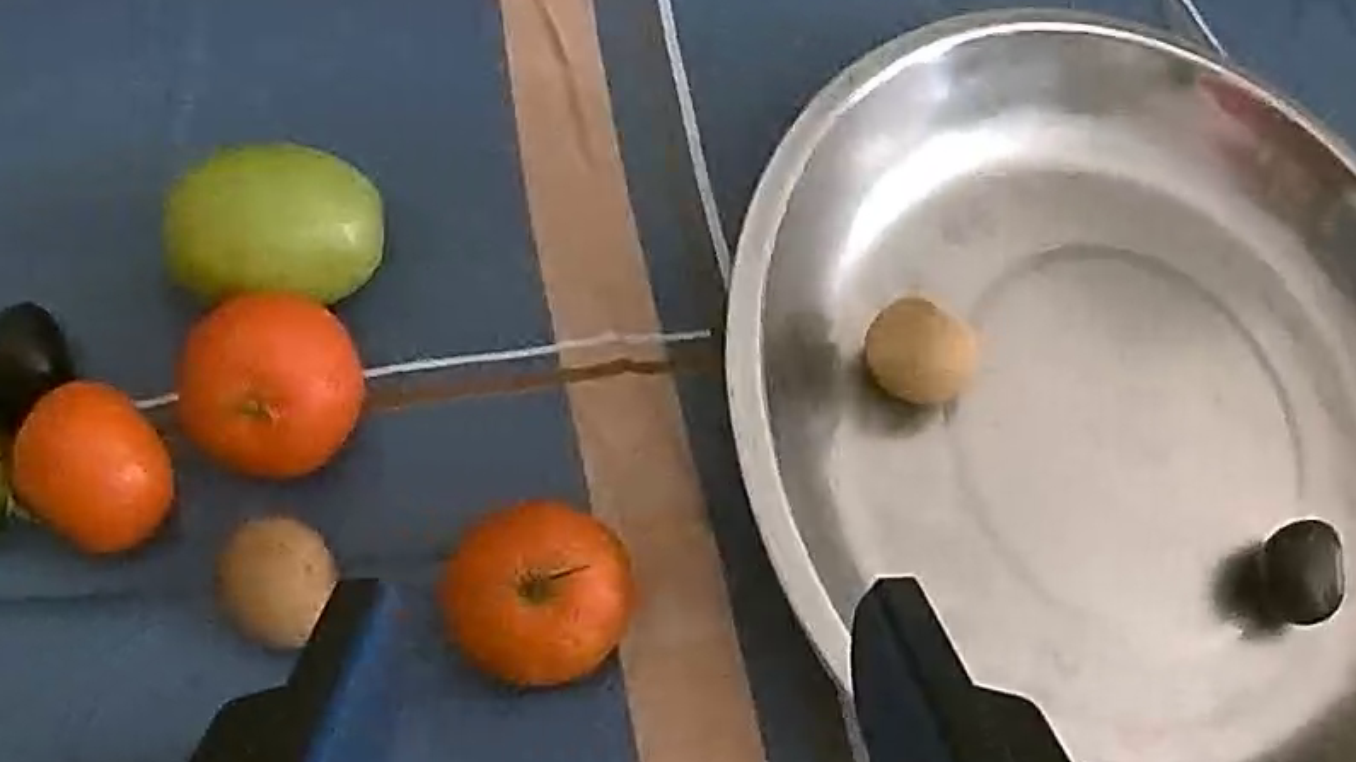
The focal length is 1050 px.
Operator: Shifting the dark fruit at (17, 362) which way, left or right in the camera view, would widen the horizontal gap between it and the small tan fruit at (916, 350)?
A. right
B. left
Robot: B.
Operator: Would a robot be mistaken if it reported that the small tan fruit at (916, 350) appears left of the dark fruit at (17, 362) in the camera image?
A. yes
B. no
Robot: A.
